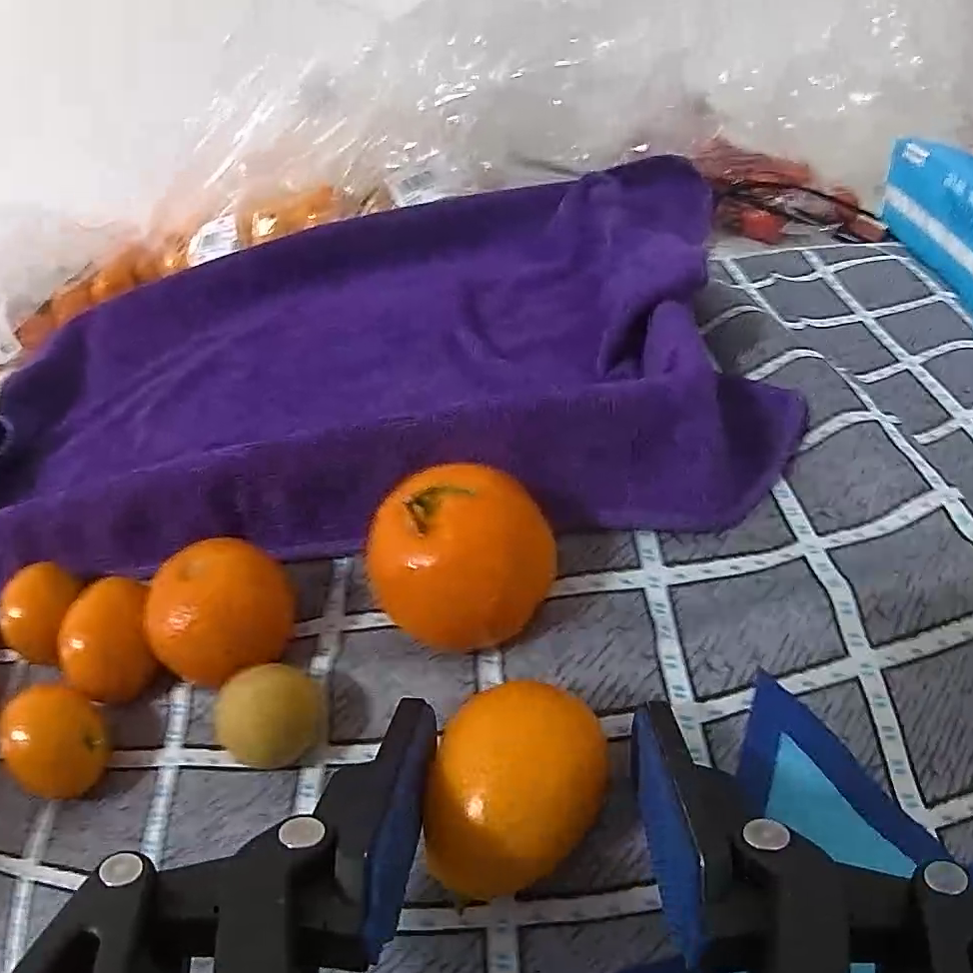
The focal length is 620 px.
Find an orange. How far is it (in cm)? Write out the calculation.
Pixel: (519, 767)
Edges: (432, 761), (589, 827)
Size in the image = sqrt((589 - 432)^2 + (827 - 761)^2) = 170 px
Real size ≈ 2.9 cm
Distance from the camera = focal length * real size / size in the image = 620 * 2.9 / 170 = 10.6 cm
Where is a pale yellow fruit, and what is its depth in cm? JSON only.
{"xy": [270, 709], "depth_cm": 12.1}
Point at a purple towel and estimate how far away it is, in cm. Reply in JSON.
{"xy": [259, 394], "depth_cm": 23.1}
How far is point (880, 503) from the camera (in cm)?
14.6
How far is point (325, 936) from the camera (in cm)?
6.3
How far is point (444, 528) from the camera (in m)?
0.125
